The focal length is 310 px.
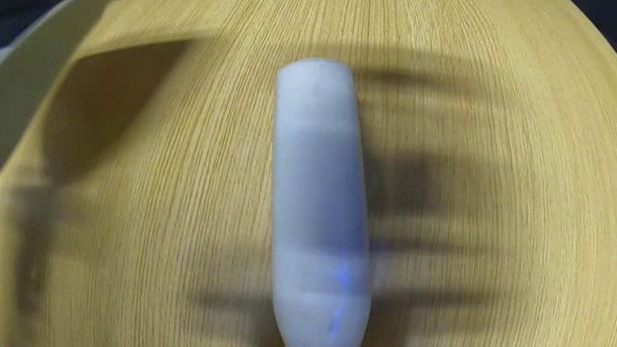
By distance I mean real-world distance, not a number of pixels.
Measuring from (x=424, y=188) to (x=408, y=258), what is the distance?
41 millimetres

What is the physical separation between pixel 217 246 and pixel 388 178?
0.096 metres

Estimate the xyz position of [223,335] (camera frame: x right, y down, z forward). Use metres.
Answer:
(-0.046, 0.094, 0.130)

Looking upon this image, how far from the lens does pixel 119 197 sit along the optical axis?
6.36 inches

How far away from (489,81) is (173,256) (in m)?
0.228

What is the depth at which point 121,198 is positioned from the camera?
0.528 feet

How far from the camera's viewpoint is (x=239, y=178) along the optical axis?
0.516 ft

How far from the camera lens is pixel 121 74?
20.0 cm

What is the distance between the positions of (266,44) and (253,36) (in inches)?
0.64

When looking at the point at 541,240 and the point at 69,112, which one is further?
the point at 69,112

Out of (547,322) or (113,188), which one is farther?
(113,188)

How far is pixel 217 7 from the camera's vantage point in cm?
21.1

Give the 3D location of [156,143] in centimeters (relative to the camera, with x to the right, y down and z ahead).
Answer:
(-9.4, -2.5, 17.0)

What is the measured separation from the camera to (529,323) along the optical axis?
114 mm

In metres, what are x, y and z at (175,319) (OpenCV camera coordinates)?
(-0.074, 0.087, 0.134)

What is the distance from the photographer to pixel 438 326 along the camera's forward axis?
121mm

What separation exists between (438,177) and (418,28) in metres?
0.127

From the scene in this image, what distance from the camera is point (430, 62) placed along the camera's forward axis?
171 millimetres

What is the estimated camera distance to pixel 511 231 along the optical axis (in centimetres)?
13.3

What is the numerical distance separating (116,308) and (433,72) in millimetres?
255
